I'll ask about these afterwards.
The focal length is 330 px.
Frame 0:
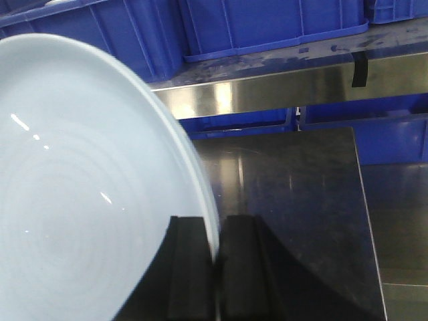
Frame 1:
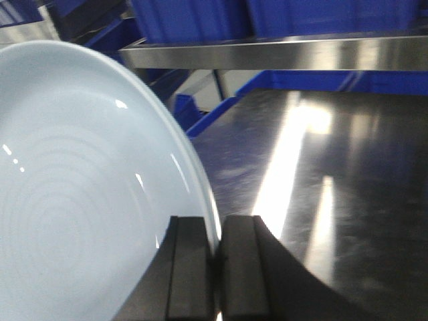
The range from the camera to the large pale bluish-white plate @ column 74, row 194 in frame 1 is 15.8 centimeters.
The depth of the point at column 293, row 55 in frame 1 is 64.0 centimeters.
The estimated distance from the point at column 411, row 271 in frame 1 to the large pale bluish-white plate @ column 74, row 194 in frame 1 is 34.0 centimeters.
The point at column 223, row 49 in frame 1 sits 72.1 centimeters from the camera.
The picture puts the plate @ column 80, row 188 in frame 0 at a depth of 15.6 centimeters.
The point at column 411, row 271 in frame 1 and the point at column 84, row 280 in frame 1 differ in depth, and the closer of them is the point at column 84, row 280 in frame 1.
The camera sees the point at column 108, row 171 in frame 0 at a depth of 15.0 centimeters.
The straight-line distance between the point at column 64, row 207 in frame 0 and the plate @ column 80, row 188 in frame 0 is 1.4 centimeters.
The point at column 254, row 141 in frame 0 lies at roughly 53.9 centimeters from the camera.
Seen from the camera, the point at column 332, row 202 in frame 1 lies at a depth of 43.9 centimeters.
